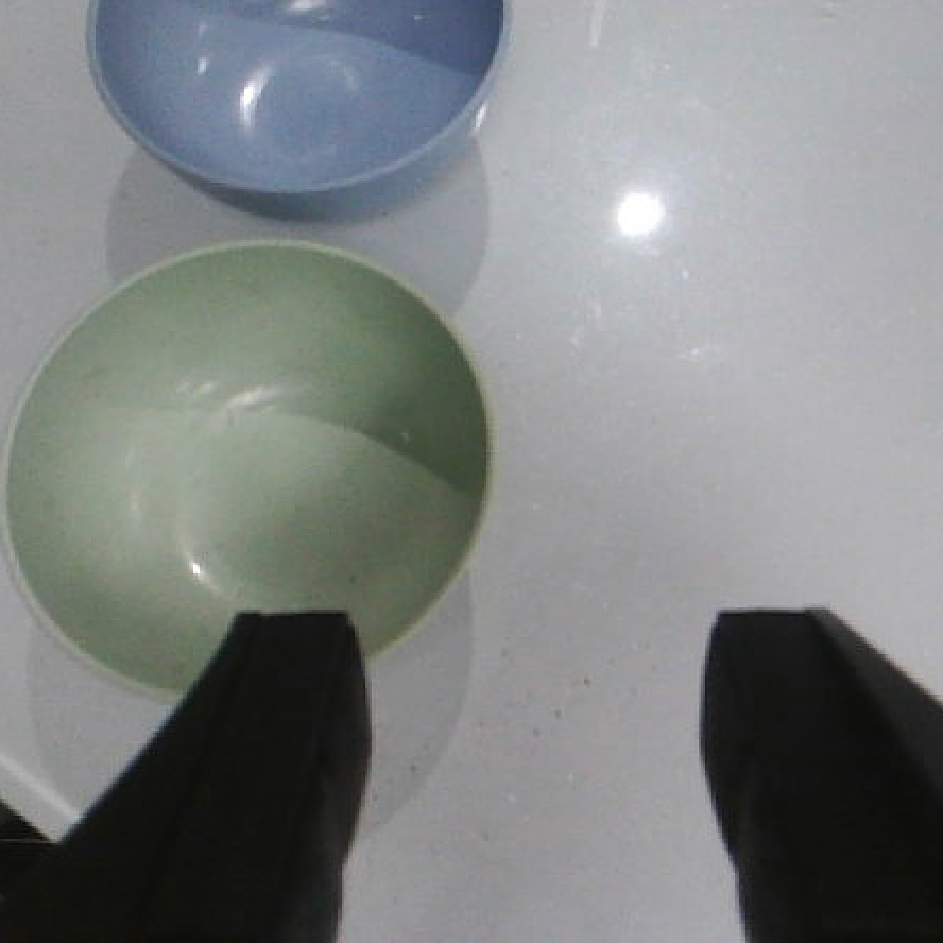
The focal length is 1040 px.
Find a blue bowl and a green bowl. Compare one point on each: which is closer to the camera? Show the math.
Blue bowl: pixel (300, 66), depth ≈ 40.3 cm
Green bowl: pixel (253, 434), depth ≈ 34.3 cm
Depths: 34.3 < 40.3
Closer to the camera: green bowl
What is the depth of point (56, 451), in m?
0.30
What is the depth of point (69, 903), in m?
0.07
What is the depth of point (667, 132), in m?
0.39
